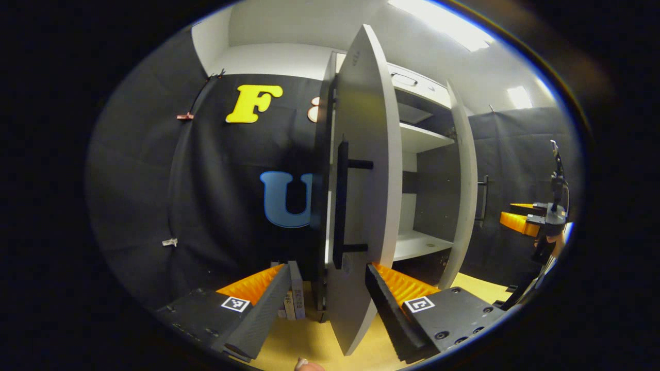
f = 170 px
How far is the spot at (383, 171) from where the picture was taken (cm)? A rough figure will do.

14 centimetres

For this image, determine the depth of the spot at (231, 181). (Unit: cm) A rough figure will do.

72 centimetres

I want to know how far the spot at (327, 115) is from the camera. (Unit: cm) A rough figure will do.

37 centimetres

which one is more distant the spot at (295, 68) or the spot at (234, 107)

the spot at (295, 68)

How far into the scene is the spot at (424, 164), counting from the camera (cm)? A rough figure will do.

70 centimetres

Tell me how far into the scene the spot at (430, 130) sits, measured from the camera. (Unit: cm) A rough figure will do.

62 centimetres

